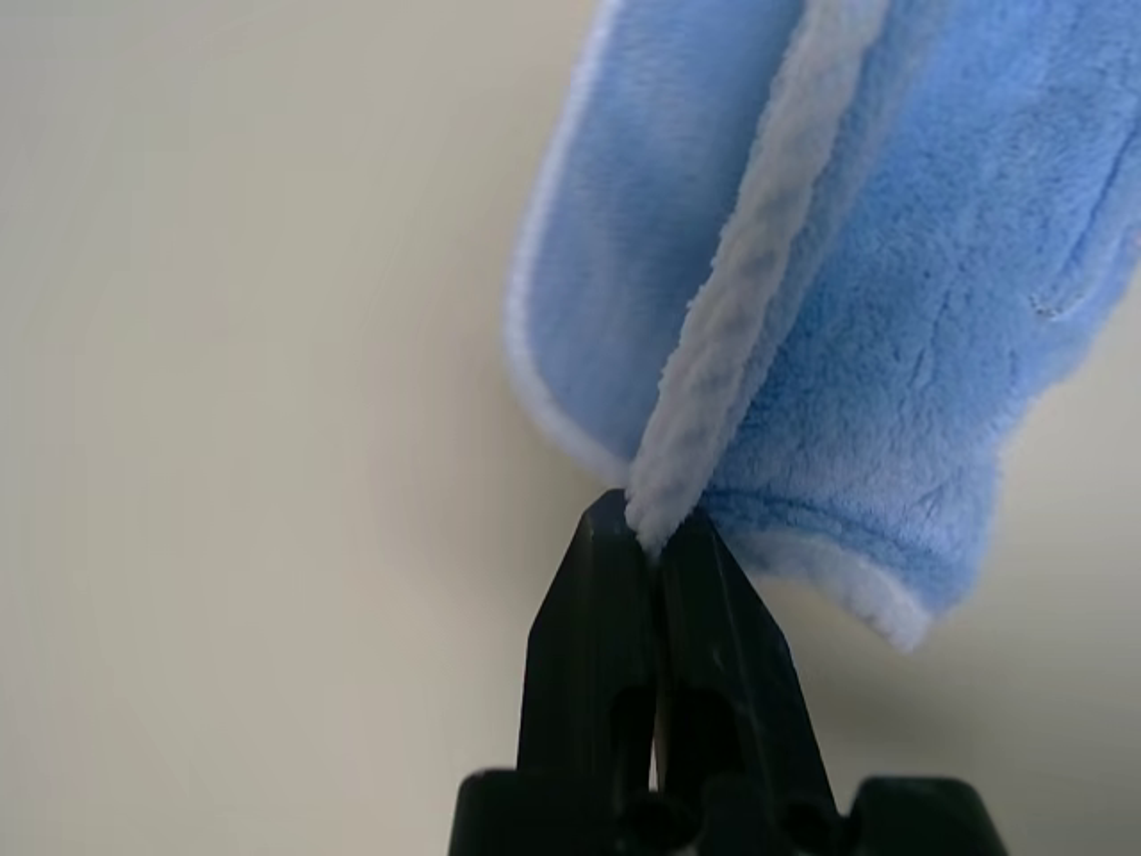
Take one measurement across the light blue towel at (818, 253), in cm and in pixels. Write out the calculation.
True size: about 11.6 cm
Opposite edges: (547, 157), (1085, 347)
Apparent size = sqrt((1085 - 547)^2 + (347 - 157)^2) = 571 px
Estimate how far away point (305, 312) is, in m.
0.21
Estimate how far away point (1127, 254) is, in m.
0.11
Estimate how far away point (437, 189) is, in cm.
18.9
